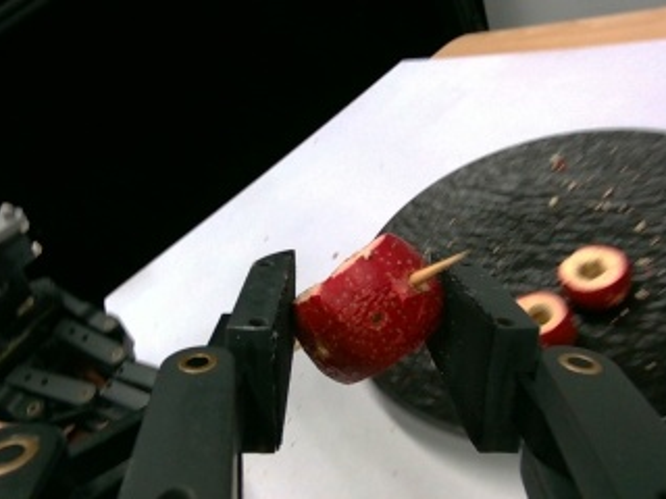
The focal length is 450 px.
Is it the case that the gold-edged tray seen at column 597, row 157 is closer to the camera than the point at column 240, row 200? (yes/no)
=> Not visible.
Along the viewing direction, how far away is the point at column 300, row 246?
=> 41.0 centimeters.
Quick one: depth of the point at column 261, row 416?
=> 6.9 centimeters.
